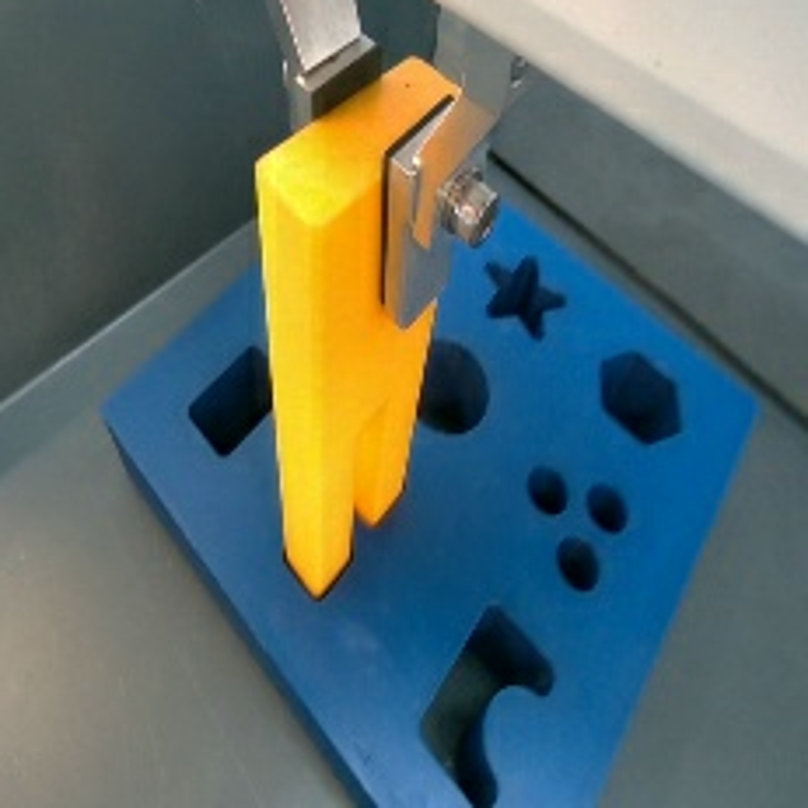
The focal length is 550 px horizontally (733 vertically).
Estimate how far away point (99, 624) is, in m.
0.253
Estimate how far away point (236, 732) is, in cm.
23.6
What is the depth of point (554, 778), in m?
0.191
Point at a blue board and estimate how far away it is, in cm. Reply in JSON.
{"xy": [498, 634], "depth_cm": 22.8}
